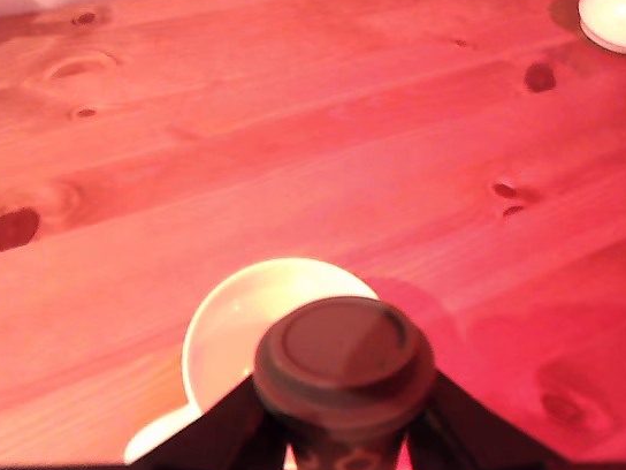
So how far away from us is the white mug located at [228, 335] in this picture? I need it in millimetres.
Approximately 215mm.
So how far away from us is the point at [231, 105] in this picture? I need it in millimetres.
Approximately 385mm.
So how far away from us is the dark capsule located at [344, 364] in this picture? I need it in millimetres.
Approximately 89mm.
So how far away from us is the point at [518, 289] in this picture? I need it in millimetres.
Approximately 312mm.
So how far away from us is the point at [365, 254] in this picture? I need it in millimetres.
Approximately 318mm.
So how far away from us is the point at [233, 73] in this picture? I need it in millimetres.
Approximately 406mm.
